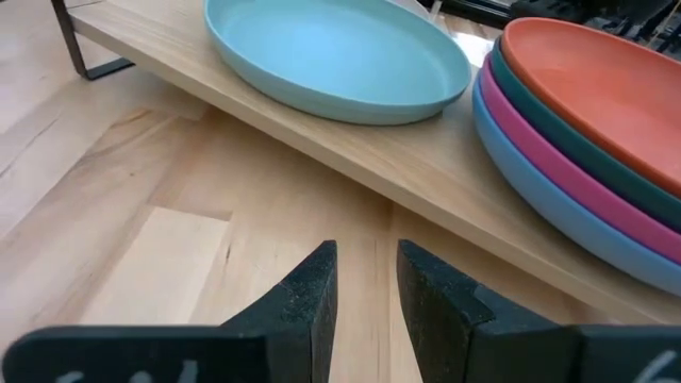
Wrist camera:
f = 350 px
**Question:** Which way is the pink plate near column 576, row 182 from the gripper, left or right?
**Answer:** Right

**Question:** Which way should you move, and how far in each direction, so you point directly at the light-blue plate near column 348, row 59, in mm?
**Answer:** 6 millimeters to the left and 58 millimeters up

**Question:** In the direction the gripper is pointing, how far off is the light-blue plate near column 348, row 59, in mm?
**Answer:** 179 millimeters

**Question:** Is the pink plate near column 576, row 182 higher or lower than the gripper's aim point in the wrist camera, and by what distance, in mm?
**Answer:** 11 millimeters up

